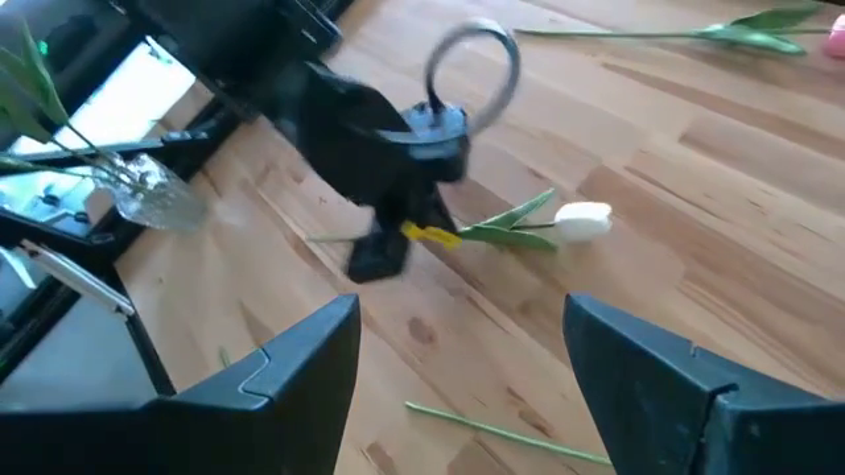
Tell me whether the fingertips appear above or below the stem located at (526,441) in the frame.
The fingertips appear above the stem located at (526,441) in the frame.
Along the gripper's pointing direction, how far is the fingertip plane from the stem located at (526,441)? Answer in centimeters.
17.0 cm or so.
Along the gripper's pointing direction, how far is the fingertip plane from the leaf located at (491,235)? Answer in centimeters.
29.9 cm or so.
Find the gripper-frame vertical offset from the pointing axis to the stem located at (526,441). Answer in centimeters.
The up/down move of the end effector in its own frame that lines it up with the stem located at (526,441) is 21.9 cm down.
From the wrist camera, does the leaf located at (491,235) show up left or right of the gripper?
Right, that's it.
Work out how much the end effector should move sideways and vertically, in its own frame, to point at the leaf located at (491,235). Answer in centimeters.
The gripper should go 4.8 cm right and 8.9 cm down.
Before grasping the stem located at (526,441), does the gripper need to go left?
no
